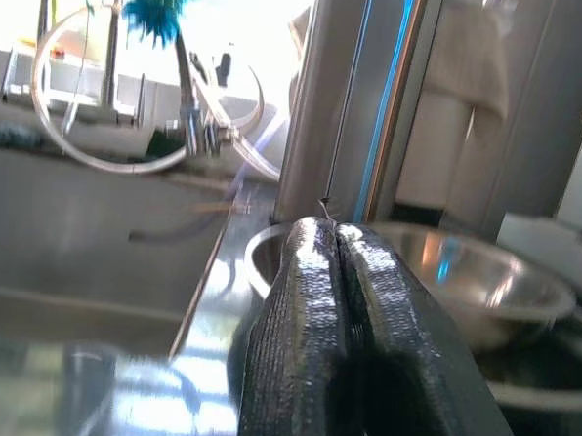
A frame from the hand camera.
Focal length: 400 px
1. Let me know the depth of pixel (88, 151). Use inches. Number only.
22.0
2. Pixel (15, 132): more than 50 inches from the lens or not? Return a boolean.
False
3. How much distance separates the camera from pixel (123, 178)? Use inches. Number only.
21.7
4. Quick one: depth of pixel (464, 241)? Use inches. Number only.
10.6
